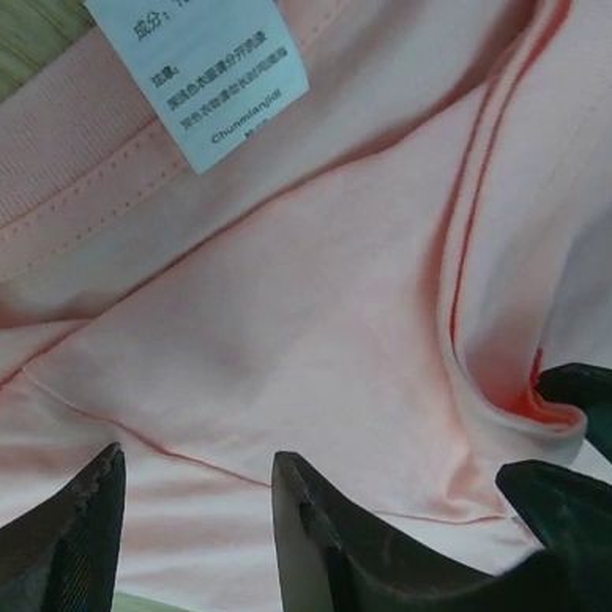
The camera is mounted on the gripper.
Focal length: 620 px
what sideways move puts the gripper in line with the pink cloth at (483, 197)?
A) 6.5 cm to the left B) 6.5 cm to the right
B
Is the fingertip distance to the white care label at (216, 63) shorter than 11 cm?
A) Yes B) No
A
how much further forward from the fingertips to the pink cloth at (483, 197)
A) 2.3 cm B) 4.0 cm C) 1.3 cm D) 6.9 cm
B
